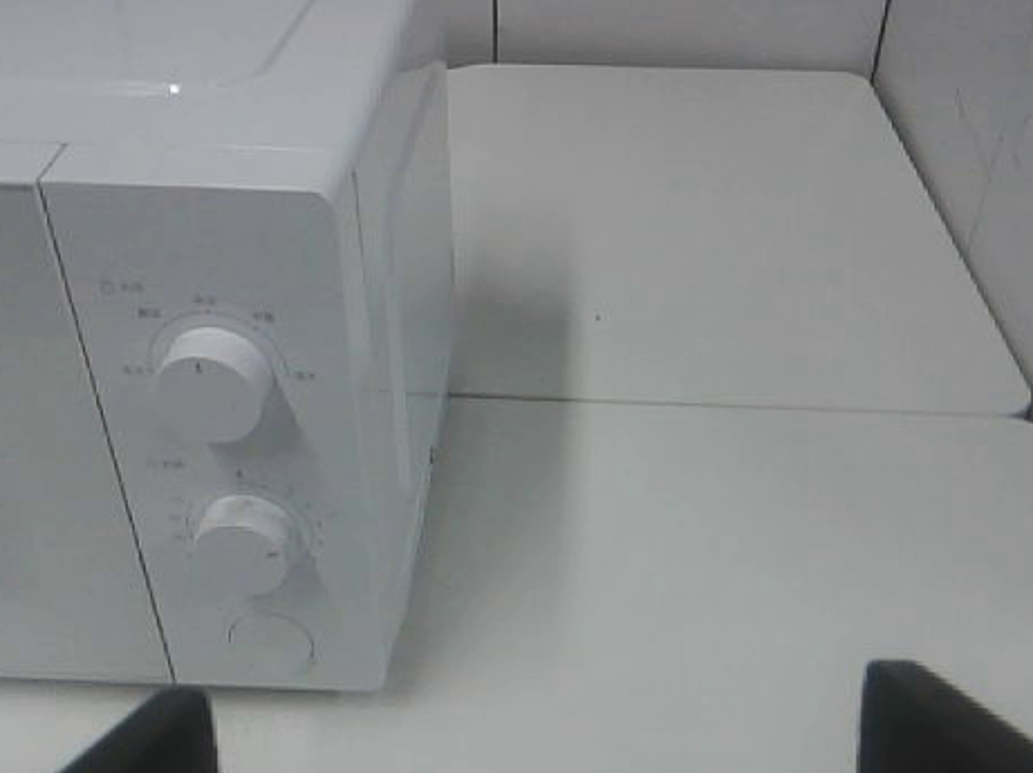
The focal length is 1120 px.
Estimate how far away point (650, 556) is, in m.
0.583
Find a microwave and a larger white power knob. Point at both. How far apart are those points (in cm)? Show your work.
Microwave: at (131, 209), depth ≈ 35.2 cm
Larger white power knob: at (216, 382), depth ≈ 37.2 cm
Offset across the image ≈ 5.7 cm
Depth offset = 37.2 - 35.2 = 2.0 cm
Total distance = sqrt(offset across the image^2 + depth offset^2) = sqrt(5.7^2 + 2.0^2) = 6.0 cm
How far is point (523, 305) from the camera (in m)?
0.769
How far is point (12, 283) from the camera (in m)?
0.371
